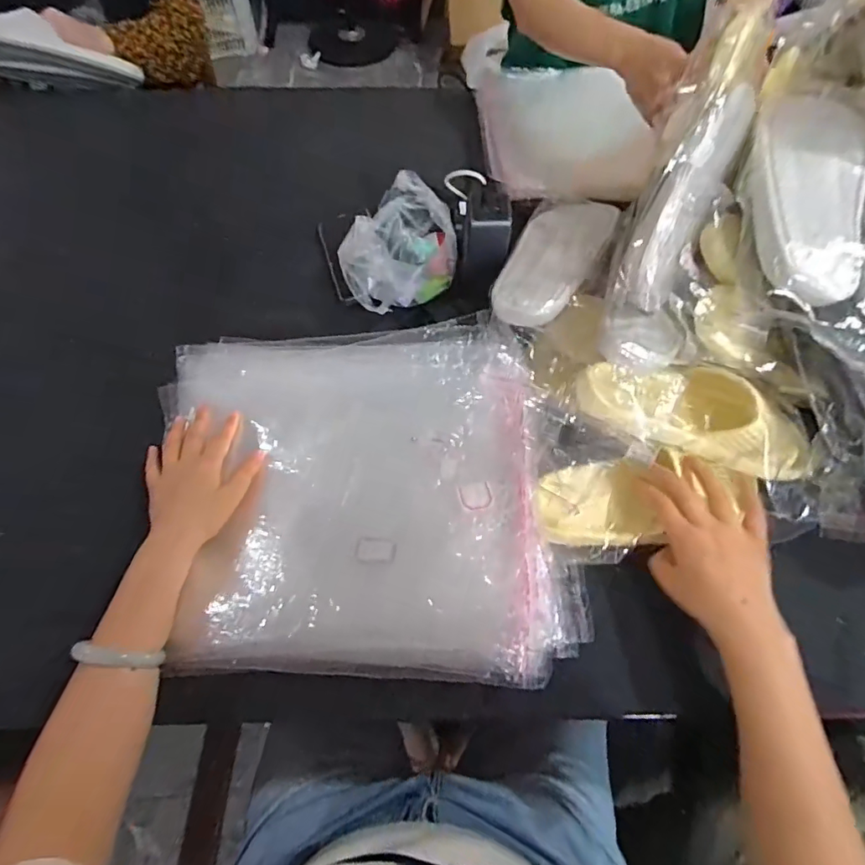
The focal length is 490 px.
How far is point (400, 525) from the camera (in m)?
0.463
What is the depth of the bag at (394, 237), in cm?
62.2
